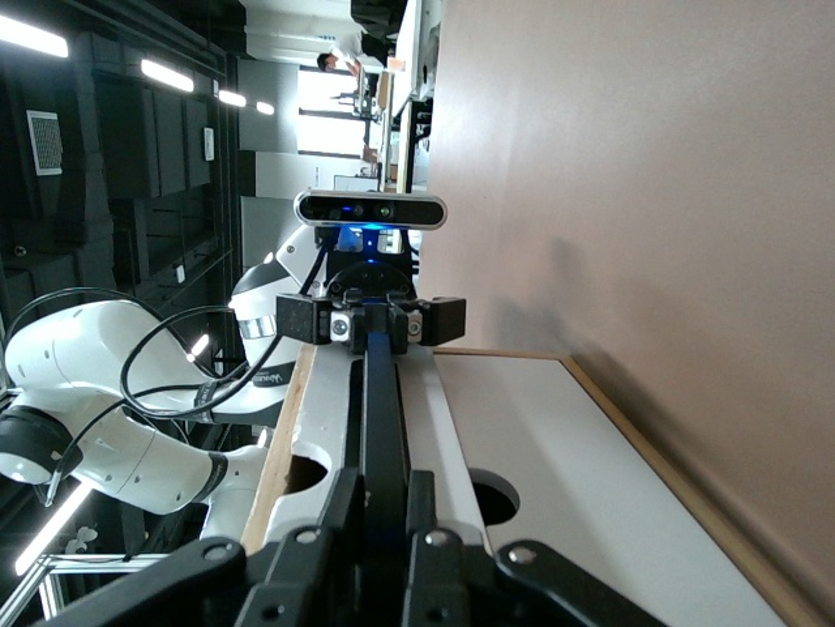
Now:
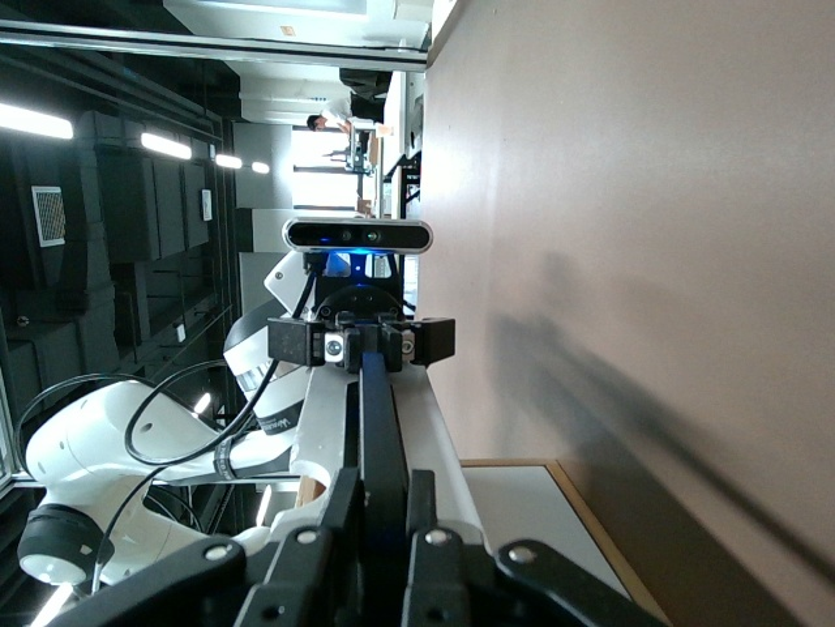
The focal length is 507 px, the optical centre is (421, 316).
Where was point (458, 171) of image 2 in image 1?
[476, 81]
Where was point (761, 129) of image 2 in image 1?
out of view
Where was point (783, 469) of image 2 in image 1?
out of view
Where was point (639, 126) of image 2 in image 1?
out of view
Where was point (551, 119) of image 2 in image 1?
out of view
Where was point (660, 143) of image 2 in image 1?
out of view
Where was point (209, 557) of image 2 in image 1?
on the gripper
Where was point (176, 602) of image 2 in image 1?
on the gripper
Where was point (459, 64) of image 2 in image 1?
out of view
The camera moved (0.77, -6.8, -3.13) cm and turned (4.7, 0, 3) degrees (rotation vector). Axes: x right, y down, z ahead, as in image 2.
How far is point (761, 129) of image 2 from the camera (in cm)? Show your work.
Match in image 1: out of view, so can't triangulate
Estimated depth ~ 21.3 cm
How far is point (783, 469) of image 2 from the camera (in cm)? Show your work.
Match in image 1: out of view, so can't triangulate
Estimated depth ~ 20.0 cm
